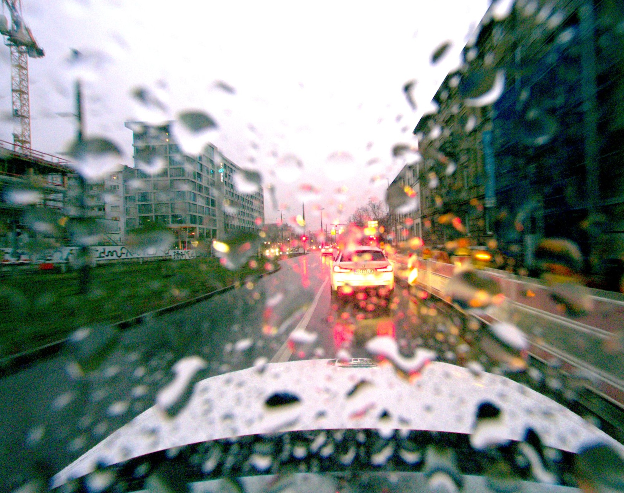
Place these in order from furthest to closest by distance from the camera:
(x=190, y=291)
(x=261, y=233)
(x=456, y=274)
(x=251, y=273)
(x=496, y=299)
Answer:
(x=261, y=233)
(x=251, y=273)
(x=190, y=291)
(x=456, y=274)
(x=496, y=299)

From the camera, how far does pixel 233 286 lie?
1155cm

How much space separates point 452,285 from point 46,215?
64402 millimetres

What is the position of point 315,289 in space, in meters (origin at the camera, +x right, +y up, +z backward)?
(0.15, -1.06, -7.77)

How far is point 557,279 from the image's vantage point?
3070 mm

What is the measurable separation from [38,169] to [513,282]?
67544 mm

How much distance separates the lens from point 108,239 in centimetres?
6833

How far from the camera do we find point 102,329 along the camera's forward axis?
6.07m

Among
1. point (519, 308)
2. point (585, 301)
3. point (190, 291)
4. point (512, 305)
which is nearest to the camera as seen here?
point (585, 301)

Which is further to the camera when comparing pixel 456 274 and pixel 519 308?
pixel 456 274

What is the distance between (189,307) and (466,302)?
22.1 ft

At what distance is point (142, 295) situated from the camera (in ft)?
36.2

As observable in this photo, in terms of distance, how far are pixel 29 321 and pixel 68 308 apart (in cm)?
167

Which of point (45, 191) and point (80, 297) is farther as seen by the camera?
point (45, 191)

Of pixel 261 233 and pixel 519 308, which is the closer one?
pixel 519 308

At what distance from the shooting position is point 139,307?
825cm

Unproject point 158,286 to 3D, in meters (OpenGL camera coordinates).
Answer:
(-6.41, -1.68, -13.97)

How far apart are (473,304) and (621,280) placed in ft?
13.4

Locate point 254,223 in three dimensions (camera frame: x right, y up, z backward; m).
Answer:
(-6.71, 2.82, -38.49)

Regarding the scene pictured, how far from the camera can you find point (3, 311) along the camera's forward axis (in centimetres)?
1009

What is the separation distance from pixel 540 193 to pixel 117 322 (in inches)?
449

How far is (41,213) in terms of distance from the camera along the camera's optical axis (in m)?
50.0

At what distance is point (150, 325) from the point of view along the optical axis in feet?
22.6
